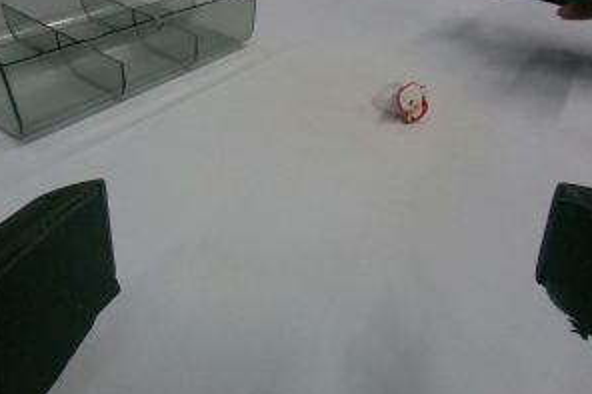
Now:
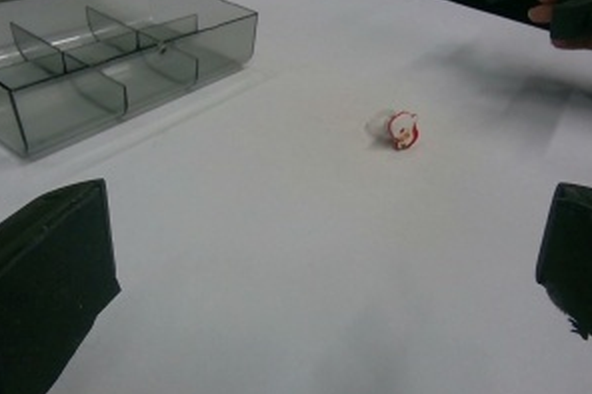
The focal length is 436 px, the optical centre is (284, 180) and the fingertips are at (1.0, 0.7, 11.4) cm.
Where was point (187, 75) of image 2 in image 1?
[186, 53]
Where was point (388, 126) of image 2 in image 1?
[396, 98]
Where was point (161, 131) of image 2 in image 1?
[160, 110]
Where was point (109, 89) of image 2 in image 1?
[106, 68]
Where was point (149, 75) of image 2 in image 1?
[147, 54]
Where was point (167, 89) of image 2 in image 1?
[165, 67]
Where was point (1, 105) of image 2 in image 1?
out of view
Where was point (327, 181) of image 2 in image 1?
[334, 156]
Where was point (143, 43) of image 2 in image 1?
[139, 19]
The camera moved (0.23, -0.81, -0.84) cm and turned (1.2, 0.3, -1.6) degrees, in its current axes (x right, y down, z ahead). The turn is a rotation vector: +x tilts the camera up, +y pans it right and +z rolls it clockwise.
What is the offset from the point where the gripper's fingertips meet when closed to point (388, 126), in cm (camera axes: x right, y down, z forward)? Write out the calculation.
Match in image 1: (396, 98)
Lens distortion: small
Corrected for the turn = (396, 98) rotated by (-1.2, -0.3, 1.6) degrees = (395, 111)
Parallax in y = 111 − 126 = -15 px
Pixels from centre = 111 − 180 = -69 px
Depth = (focal length × move down − pixels from centre × move ahead) ÷ parallax = (436 × (-0.81) − (-69) × (-0.84)) ÷ (-15) = (-353.16 − 57.96) ÷ (-15) = -411.12 ÷ (-15) = 27.4 cm
Right of the camera = (x − centre x) × depth ÷ focal length = (388 − 284) × 27.4 ÷ 436 = 6.5 cm
Down from the camera = (y − centre y) × depth ÷ focal length = (126 − 180) × 27.4 ÷ 436 = -3.4 cm
Offset = (right, down, depth) − fingertips = (6.5, -3.4, 27.4) − (1.0, 0.7, 11.4) = (5.5, -4.1, 16.0) cm
Between the fingers? no
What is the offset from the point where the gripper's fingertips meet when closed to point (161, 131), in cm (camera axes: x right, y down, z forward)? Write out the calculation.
Match in image 1: (160, 110)
Lens distortion: small
Corrected for the turn = (160, 110) rotated by (-1.2, -0.3, 1.6) degrees = (160, 116)
Parallax in y = 116 − 131 = -15 px
Pixels from centre = 116 − 180 = -64 px
Depth = (focal length × move down − pixels from centre × move ahead) ÷ parallax = (436 × (-0.81) − (-64) × (-0.84)) ÷ (-15) = (-353.16 − 53.76) ÷ (-15) = -406.92 ÷ (-15) = 27.1 cm
Right of the camera = (x − centre x) × depth ÷ focal length = (161 − 284) × 27.1 ÷ 436 = -7.6 cm
Down from the camera = (y − centre y) × depth ÷ focal length = (131 − 180) × 27.1 ÷ 436 = -3.0 cm
Offset = (right, down, depth) − fingertips = (-7.6, -3.0, 27.1) − (1.0, 0.7, 11.4) = (-8.6, -3.7, 15.7) cm
Between the fingers? no
